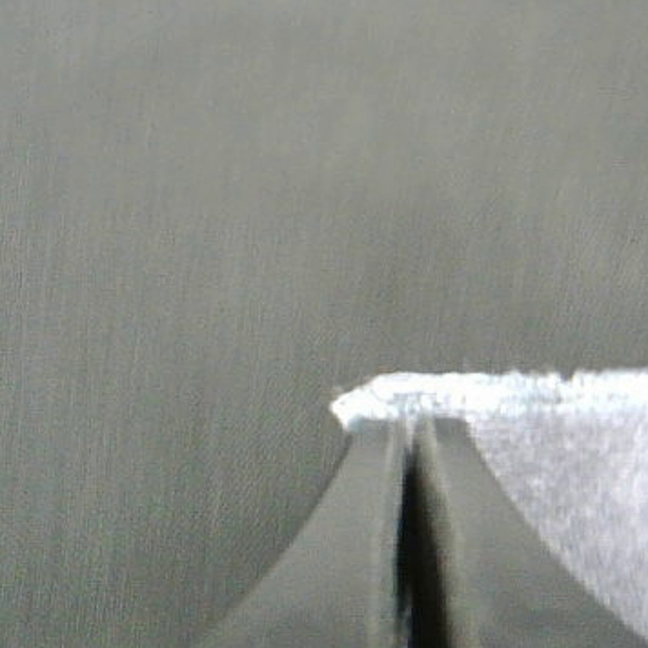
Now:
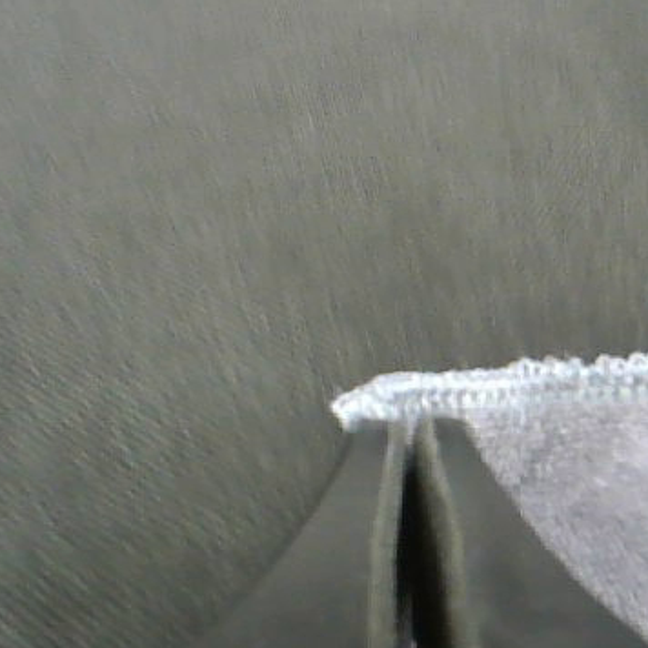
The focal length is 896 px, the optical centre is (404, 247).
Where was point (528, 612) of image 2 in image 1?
on the gripper
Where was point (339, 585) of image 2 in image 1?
on the gripper
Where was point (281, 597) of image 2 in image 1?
on the gripper
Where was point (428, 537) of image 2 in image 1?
on the gripper
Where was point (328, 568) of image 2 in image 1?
on the gripper
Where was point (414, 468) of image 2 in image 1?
on the gripper
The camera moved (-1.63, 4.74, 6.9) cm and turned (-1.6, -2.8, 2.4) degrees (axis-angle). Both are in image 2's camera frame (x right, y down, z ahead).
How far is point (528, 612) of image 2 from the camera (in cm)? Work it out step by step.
In image 1: it moves with the camera, so can't triangulate
Depth ≈ 7.4 cm
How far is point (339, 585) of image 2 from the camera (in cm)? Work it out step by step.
In image 1: it moves with the camera, so can't triangulate
Depth ≈ 7.8 cm
